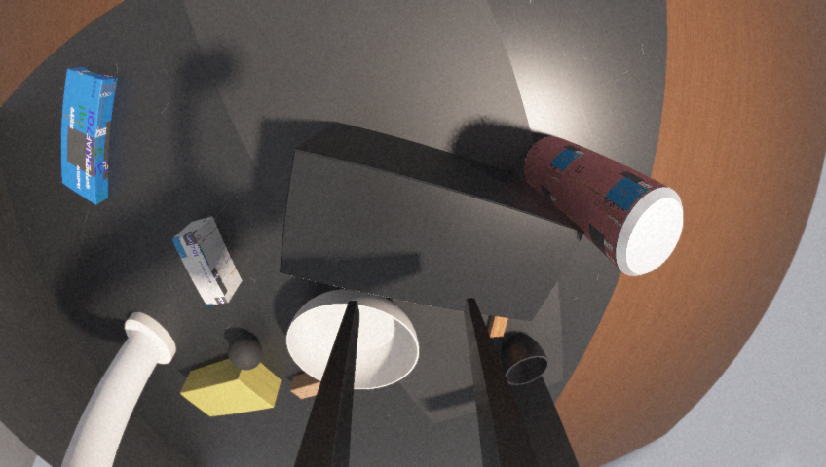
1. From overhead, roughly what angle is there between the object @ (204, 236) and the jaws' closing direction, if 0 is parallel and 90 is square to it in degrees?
82°
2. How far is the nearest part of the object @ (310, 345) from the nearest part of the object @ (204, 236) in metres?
0.065 meters
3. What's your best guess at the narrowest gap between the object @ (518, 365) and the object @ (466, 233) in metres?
0.131 meters
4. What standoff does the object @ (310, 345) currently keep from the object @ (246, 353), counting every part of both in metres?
0.060 meters
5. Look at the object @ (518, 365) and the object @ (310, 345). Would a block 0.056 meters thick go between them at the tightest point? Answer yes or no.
yes
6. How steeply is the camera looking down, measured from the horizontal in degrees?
62°
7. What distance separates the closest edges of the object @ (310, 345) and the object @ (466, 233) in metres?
0.060 meters
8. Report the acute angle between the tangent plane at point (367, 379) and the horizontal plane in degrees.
83°
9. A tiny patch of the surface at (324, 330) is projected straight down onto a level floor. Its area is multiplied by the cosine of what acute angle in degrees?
1°
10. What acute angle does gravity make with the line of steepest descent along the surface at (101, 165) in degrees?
0°
